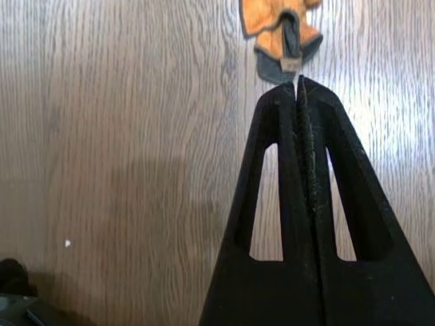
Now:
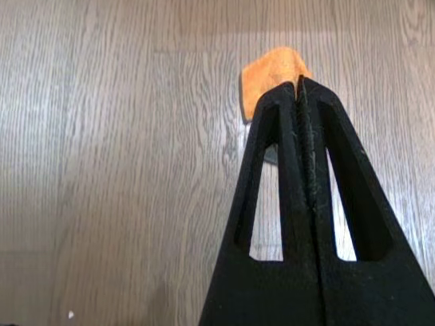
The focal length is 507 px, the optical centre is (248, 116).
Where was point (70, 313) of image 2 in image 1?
[67, 241]
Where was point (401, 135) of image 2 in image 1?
[421, 51]
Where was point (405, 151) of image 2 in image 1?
[424, 70]
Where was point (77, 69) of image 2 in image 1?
out of view
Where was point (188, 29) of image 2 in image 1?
out of view
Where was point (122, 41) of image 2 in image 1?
out of view
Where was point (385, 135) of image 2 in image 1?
[403, 52]
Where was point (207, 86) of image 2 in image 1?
out of view
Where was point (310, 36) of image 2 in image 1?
out of view
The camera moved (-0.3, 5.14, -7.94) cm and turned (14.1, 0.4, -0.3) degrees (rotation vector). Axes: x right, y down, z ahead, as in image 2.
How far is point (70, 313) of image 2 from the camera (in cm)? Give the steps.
Match in image 1: (67, 241)
Lens distortion: small
Corrected for the turn = (67, 241) rotated by (-14.1, -0.4, 0.3) degrees = (44, 384)
Parallax in y = 384 − 313 = 71 px
Pixels from centre = 384 − 116 = 268 px
Depth = (focal length × move down − pixels from centre × move ahead) ÷ parallax = (507 × 5.14 − 268 × (-7.94)) ÷ 71 = (2605.98 − (-2127.92)) ÷ 71 = 4733.9 ÷ 71 = 66.7 cm
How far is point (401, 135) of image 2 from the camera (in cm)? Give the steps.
Match in image 1: (421, 51)
Lens distortion: small
Corrected for the turn = (421, 51) rotated by (-14.1, -0.4, 0.3) degrees = (417, 177)
Parallax in y = 177 − 135 = 42 px
Pixels from centre = 177 − 116 = 61 px
Depth = (focal length × move down − pixels from centre × move ahead) ÷ parallax = (507 × 5.14 − 61 × (-7.94)) ÷ 42 = (2605.98 − (-484.34)) ÷ 42 = 3090.32 ÷ 42 = 73.6 cm
